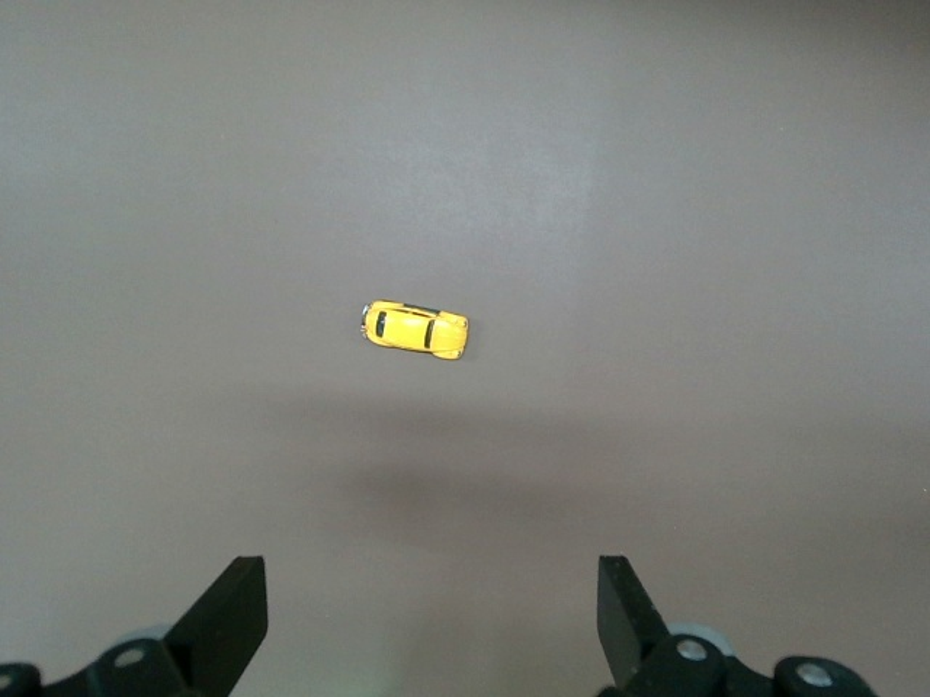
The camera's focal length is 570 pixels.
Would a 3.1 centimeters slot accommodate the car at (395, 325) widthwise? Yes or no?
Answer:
No.
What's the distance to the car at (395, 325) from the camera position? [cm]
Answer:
56.4
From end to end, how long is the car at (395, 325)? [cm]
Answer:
10.8
